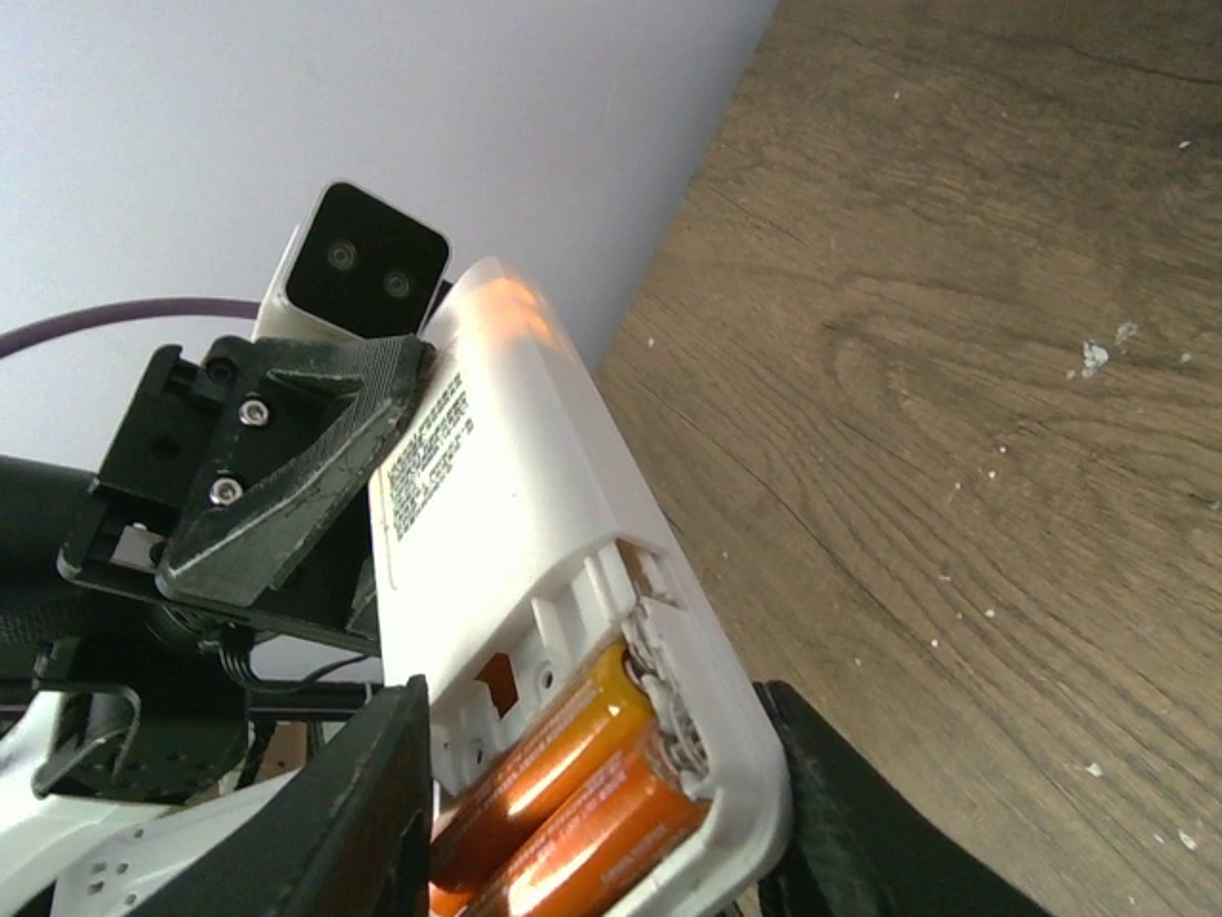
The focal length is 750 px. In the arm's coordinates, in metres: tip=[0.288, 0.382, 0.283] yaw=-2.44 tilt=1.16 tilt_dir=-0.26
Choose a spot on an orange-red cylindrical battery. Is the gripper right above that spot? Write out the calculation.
Orange-red cylindrical battery: at (600, 715)
Spot straight below the gripper: (619, 727)
Offset right in the picture: about 0.014 m, after correcting for the viewing angle (in raw pixels, the point is left of the landing spot)
Offset up in the picture: about 0.000 m
Picture right, in the arm's axes = (cos(yaw), sin(yaw)) = (cos(-2.44), sin(-2.44)) = (-0.764, -0.645)
Picture up, in the arm's axes = (-sin(yaw), cos(yaw)) = (0.645, -0.764)
Move = offset right * picture right + offset up * picture up = 0.014 * (-0.764, -0.645) + 0.000 * (0.645, -0.764) = (-0.011, -0.009) m
Target = tip + move = (0.288, 0.382) + (-0.011, -0.009) = (0.277, 0.373) m
Length of the move = sqrt((-0.011)^2 + (-0.009)^2) = 0.014 m
Lined up (within 0.02 m)? 0.014 < 0.02, so yes
